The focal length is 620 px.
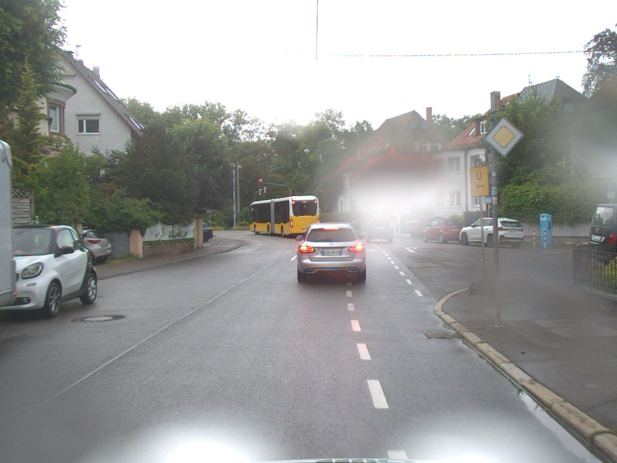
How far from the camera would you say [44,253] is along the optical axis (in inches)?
437

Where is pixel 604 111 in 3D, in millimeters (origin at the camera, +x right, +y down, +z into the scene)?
(18105, -6997, 37434)

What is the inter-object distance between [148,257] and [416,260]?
1348 cm

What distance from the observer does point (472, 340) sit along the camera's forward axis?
27.8ft

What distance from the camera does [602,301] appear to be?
1020 cm

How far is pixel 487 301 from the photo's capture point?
40.1 ft

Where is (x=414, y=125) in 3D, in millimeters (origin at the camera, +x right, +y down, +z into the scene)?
(12071, -11482, 70427)

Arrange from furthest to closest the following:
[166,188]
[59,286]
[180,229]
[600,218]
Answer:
[180,229] > [166,188] > [600,218] > [59,286]

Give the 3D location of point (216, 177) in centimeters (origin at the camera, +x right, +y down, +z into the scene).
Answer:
(-546, -304, 3711)

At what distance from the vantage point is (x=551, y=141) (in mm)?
40668

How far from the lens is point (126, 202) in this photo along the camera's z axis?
2963 centimetres

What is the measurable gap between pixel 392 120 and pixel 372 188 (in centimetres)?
1820

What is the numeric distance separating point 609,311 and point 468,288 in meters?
4.87

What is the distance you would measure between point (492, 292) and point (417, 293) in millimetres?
1646

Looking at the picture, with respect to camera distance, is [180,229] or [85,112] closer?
[180,229]

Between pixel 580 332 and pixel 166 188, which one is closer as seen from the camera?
pixel 580 332

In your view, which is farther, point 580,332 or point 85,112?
point 85,112

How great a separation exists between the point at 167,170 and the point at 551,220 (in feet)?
67.3

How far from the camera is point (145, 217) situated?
28.9 meters

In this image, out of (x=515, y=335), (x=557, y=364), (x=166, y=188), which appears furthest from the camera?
(x=166, y=188)

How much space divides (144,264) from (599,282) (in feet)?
66.8

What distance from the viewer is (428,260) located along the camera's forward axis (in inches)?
904

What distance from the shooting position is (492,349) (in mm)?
7774
